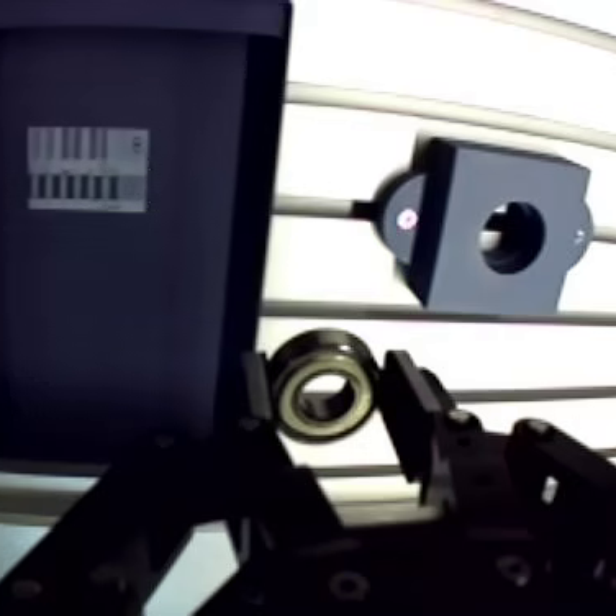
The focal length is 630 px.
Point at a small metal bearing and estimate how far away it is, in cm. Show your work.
Location: (321, 418)
Opposite edges: (323, 330), (323, 441)
Size in pixels = 441 − 330 = 111 px
Real size ≈ 3.3 cm
Depth = focal length × real size ÷ size in pixels = 630 × 3.3 ÷ 111 = 18.7 cm
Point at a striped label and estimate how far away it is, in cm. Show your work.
Location: (87, 159)
Opposite edges: (28, 167), (146, 171)
Size in pixels = √((146 − 28)² + (171 − 167)²) = 118 px
Real size ≈ 5.0 cm
Depth = focal length × real size ÷ size in pixels = 630 × 5.0 ÷ 118 = 26.7 cm
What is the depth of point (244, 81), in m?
0.240
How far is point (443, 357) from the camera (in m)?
0.313
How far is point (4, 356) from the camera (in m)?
0.285
